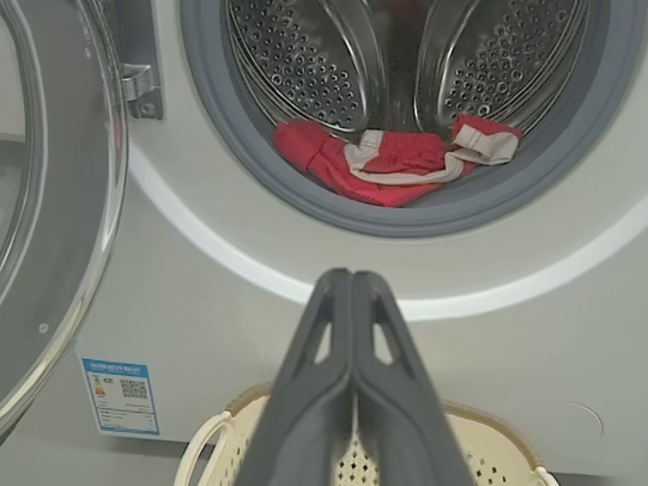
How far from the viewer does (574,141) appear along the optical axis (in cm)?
41.7

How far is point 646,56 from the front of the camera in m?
0.377

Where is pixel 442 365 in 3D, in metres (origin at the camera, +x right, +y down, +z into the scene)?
(0.104, 0.107, 0.513)

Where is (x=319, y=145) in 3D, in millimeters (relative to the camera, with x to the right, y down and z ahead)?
(-4, -81, 483)

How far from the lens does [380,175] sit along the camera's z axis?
48.7cm

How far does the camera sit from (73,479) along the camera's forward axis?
1.922 ft

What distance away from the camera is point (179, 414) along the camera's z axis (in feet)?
1.898

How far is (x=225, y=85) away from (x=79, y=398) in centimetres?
43.0

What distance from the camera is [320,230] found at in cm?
47.0

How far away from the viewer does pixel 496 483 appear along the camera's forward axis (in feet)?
1.697

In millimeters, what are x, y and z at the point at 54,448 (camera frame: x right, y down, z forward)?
(-278, 212, 612)

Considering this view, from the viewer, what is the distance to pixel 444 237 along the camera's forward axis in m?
0.466

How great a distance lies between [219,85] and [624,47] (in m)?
0.276

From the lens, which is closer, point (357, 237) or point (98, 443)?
point (357, 237)

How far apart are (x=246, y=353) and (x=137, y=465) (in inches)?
7.75

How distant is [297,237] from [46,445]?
1.213ft

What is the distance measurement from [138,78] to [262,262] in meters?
0.174

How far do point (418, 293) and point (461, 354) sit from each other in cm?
6.9

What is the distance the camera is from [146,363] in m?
0.542
